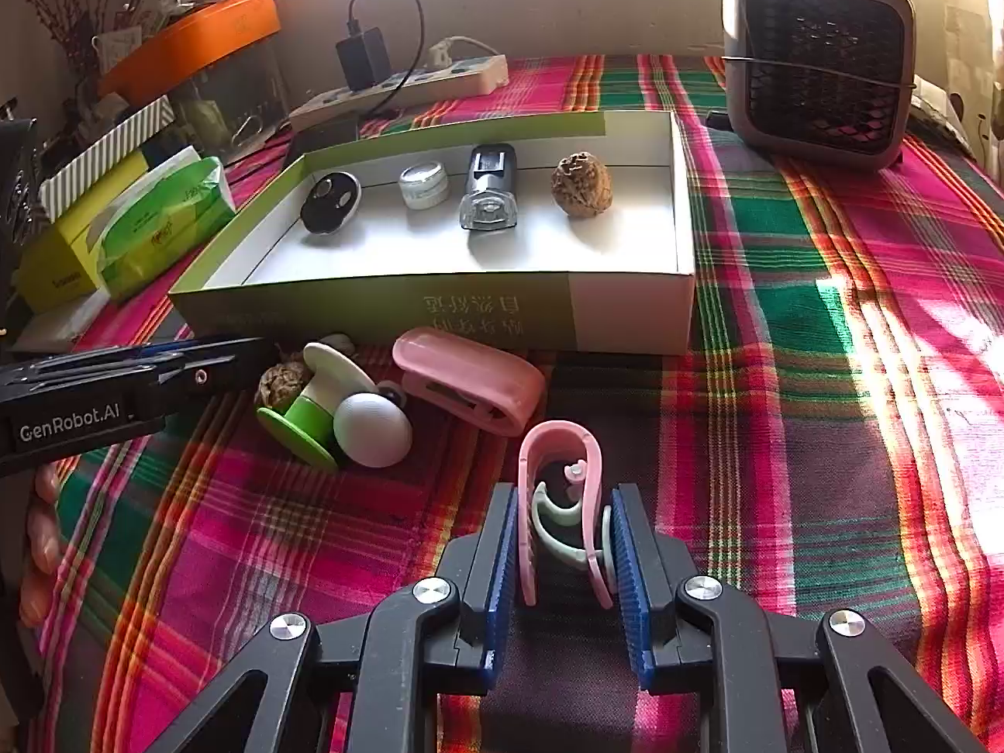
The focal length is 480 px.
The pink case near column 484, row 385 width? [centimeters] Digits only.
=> 2.3
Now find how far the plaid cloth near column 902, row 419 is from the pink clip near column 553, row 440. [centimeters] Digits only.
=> 11.8
